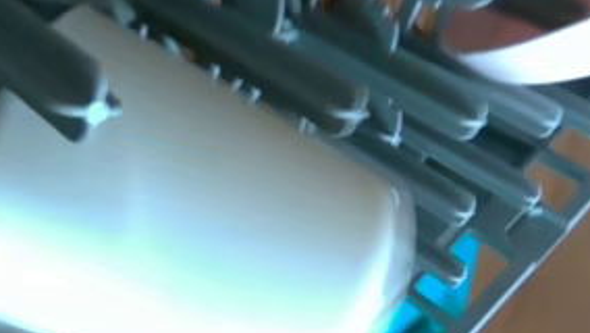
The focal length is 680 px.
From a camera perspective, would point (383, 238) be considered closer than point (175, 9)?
Yes

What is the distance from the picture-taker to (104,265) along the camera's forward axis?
12.9cm

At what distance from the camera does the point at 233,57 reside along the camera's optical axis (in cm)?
17.7

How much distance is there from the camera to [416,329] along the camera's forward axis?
0.352 m

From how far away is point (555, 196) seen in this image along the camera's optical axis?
0.414 m

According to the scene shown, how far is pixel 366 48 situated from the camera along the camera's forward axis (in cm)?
24.3

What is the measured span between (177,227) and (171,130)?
2.0cm

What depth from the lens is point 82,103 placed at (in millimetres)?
100

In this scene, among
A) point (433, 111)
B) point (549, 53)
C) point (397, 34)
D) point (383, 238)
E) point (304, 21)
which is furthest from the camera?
point (397, 34)

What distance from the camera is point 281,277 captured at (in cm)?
13.8

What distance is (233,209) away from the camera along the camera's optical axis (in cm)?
13.6

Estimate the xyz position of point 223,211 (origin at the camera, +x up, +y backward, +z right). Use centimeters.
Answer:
(-0.9, -13.5, -1.5)

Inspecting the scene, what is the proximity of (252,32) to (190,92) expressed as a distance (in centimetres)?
4.1

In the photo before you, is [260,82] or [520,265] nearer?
[260,82]

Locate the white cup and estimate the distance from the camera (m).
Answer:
[179,259], 0.132 m

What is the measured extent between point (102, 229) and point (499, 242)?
29.3 cm

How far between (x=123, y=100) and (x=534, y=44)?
12.5 cm

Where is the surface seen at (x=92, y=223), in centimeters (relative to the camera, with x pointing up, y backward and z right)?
(-1.1, -12.7, -3.9)
